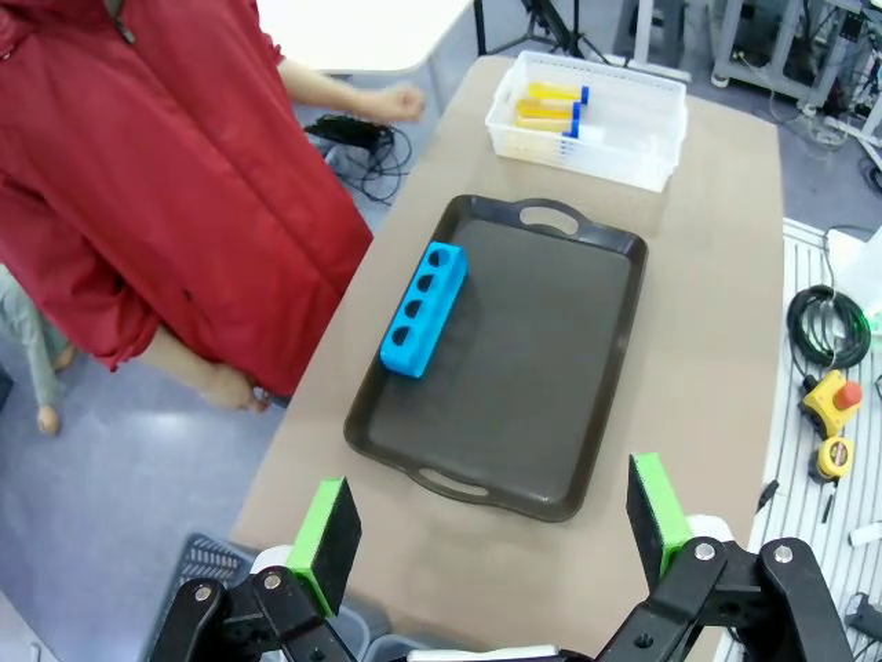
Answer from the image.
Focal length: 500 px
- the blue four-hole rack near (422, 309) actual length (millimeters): 176
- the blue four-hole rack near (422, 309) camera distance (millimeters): 609
